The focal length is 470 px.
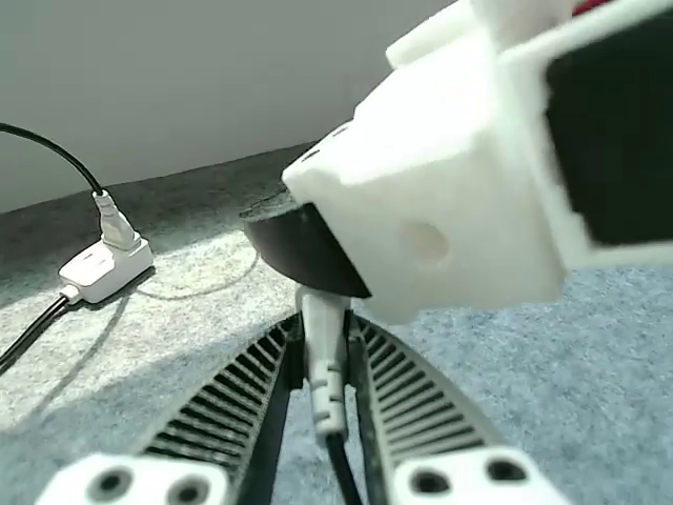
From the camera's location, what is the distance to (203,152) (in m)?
0.440

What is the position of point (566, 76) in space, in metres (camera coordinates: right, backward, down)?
(0.031, -0.065, -0.024)

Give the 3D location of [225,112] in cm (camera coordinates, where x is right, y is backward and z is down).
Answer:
(-10.1, -43.5, -12.9)

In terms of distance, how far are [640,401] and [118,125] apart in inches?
15.85

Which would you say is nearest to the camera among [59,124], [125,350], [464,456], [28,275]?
[464,456]

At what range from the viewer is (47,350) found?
0.253 metres

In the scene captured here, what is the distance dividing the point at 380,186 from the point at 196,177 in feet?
1.280

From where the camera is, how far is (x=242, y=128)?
45.3 cm

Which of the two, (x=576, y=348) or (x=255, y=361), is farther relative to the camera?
(x=576, y=348)

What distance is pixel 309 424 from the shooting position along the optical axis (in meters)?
0.218

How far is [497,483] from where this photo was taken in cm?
7.1

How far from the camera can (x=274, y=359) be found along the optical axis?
110 millimetres

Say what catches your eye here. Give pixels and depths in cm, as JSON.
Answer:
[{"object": "white two-prong plug", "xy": [323, 369], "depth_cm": 11.5}]

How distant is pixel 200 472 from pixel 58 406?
18.9 cm

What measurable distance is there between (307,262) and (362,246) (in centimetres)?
1.7

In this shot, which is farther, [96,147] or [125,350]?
[96,147]

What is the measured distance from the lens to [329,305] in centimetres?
12.3

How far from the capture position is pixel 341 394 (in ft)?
0.368
